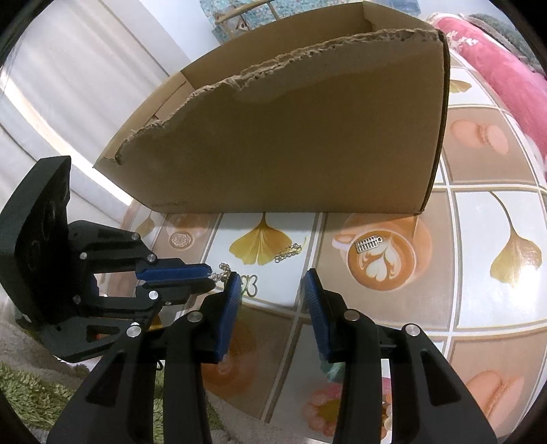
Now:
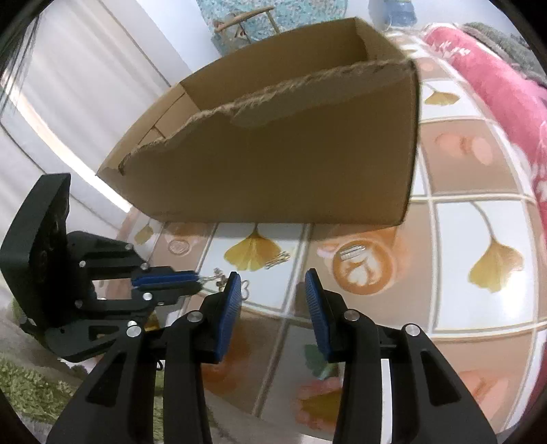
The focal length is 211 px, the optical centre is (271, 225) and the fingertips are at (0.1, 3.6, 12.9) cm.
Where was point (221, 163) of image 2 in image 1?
[225, 146]
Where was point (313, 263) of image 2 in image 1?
[327, 255]
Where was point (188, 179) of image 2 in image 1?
[189, 166]
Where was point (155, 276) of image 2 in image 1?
[163, 268]
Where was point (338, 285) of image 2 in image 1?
[355, 280]
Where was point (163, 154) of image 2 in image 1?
[161, 139]
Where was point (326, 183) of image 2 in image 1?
[344, 167]
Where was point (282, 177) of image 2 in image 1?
[295, 160]
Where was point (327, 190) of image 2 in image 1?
[345, 175]
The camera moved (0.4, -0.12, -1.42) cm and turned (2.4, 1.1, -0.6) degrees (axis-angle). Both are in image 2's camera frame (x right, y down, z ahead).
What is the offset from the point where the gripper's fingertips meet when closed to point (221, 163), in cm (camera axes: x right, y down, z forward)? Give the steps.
In image 1: (225, 146)
Lens distortion: small
Without the rotation = (225, 146) rotated by (-2.4, -1.1, 0.6) degrees = (222, 155)
Parallax in y = 155 - 163 = -8 px, too small to triangulate
Estimated depth: about 12.1 cm
Right of the camera: about -3.0 cm
Down from the camera: about -3.8 cm
Offset = (right, down, depth) - fingertips = (-3.0, -3.8, 12.1) - (0.1, 3.6, 12.9) = (-3.1, -7.4, -0.8) cm
Would the fingertips close on that exact spot? no
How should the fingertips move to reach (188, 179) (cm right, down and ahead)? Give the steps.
In image 1: (189, 166)
Lens distortion: small
Without the rotation = (189, 166) rotated by (-2.4, -1.1, 0.6) degrees = (186, 174)
Parallax in y = 174 - 179 = -5 px, too small to triangulate
Estimated depth: about 14.6 cm
Right of the camera: about -6.2 cm
Down from the camera: about -3.4 cm
Offset = (right, down, depth) - fingertips = (-6.2, -3.4, 14.6) - (0.1, 3.6, 12.9) = (-6.3, -7.0, 1.7) cm
Would the fingertips close on that exact spot? no
